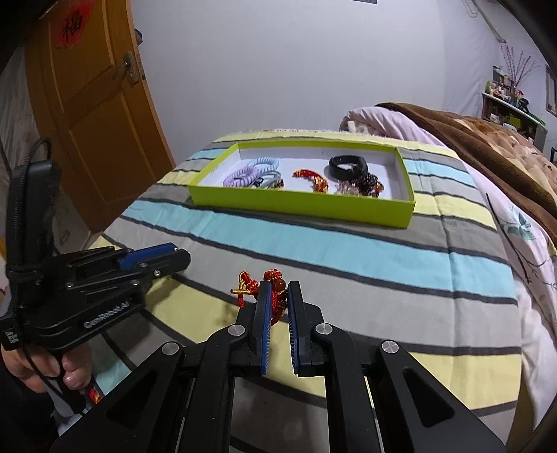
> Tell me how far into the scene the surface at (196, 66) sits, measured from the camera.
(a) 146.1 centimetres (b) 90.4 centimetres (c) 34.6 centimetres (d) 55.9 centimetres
(b)
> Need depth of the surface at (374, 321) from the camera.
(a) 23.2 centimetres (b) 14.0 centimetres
(b)
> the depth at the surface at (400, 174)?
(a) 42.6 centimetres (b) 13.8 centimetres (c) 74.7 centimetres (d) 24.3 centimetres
(d)
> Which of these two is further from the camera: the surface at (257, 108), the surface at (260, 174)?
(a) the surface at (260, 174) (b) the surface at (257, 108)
(b)
